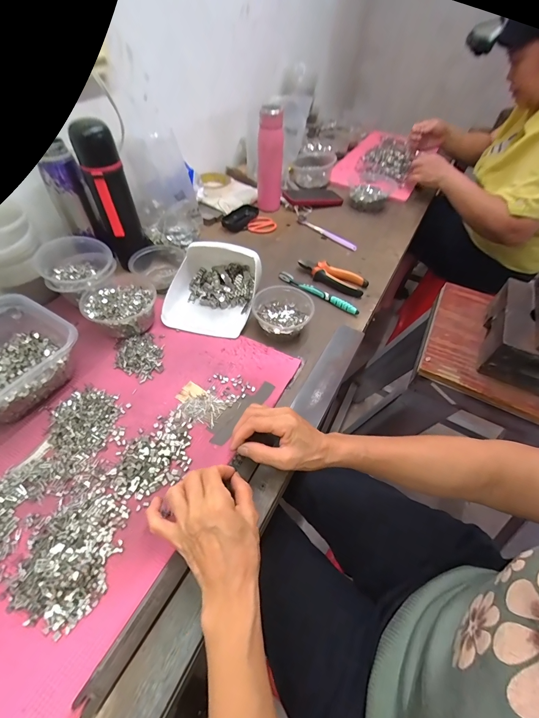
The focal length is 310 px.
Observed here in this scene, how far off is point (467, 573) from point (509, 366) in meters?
0.337

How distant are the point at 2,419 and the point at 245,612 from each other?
0.387 m

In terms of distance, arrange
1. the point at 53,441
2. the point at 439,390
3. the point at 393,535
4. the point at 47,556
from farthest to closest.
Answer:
the point at 439,390 > the point at 393,535 > the point at 53,441 > the point at 47,556

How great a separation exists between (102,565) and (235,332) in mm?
358

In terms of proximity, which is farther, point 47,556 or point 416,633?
point 416,633

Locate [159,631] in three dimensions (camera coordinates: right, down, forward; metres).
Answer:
(-0.106, 0.263, 0.295)

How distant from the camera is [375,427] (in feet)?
2.320

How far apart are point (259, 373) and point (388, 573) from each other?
38.6 centimetres

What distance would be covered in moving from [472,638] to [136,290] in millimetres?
596

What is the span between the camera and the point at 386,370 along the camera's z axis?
0.990m

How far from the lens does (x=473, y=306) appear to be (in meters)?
0.680

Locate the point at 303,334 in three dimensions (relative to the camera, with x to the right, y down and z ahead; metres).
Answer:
(0.061, -0.045, 0.552)

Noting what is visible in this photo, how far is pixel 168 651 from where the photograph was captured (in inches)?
11.50

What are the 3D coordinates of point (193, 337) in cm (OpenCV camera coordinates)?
(-13.2, -3.7, 52.5)

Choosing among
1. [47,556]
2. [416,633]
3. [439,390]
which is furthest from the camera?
[439,390]

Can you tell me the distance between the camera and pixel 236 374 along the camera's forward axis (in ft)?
1.583

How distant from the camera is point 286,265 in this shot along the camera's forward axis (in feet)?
2.177

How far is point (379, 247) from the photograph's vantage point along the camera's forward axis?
0.773 m

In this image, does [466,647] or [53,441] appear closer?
[466,647]

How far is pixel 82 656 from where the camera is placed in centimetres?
28.0

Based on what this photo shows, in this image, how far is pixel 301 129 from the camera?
34.48 inches

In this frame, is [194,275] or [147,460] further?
[194,275]

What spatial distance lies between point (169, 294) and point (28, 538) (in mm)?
391
